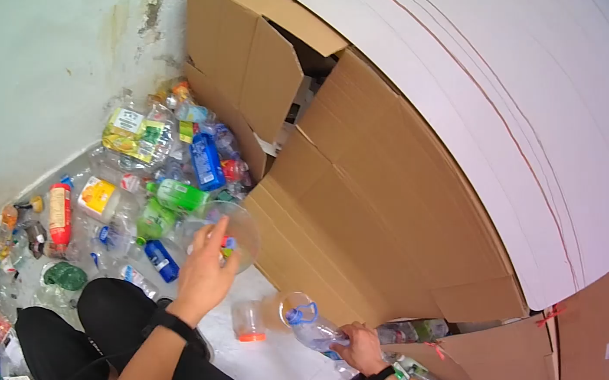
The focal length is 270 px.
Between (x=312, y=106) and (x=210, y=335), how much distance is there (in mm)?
750

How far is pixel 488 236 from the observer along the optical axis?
0.424 metres

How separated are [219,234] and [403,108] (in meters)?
0.385

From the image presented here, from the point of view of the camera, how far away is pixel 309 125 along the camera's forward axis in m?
0.618

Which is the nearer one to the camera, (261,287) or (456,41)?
(456,41)

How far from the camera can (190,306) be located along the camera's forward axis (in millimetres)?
305

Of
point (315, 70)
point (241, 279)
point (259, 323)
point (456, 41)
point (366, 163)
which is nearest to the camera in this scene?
point (456, 41)

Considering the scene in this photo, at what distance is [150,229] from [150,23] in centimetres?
63.7

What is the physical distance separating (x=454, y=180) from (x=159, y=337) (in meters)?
0.536

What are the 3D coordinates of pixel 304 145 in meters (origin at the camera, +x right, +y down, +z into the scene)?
(0.001, -0.110, 0.657)

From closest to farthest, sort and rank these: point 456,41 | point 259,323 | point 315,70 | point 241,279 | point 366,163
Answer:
point 456,41 < point 366,163 < point 315,70 < point 259,323 < point 241,279

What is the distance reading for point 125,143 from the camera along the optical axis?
67.2cm

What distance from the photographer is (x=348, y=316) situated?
3.044 feet

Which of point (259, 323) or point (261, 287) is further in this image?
point (261, 287)

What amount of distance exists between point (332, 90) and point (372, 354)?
53.8cm

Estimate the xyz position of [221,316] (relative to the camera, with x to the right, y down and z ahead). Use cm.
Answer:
(-27.1, 41.7, 77.7)

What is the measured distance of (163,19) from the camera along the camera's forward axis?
1.931ft

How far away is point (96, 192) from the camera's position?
0.653m

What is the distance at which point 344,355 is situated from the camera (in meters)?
0.464

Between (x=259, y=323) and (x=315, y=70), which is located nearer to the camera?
(x=315, y=70)

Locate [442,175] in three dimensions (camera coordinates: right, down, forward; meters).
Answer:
(0.262, -0.032, 0.457)

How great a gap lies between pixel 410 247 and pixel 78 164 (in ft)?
3.588

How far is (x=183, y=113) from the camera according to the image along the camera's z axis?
29.94 inches
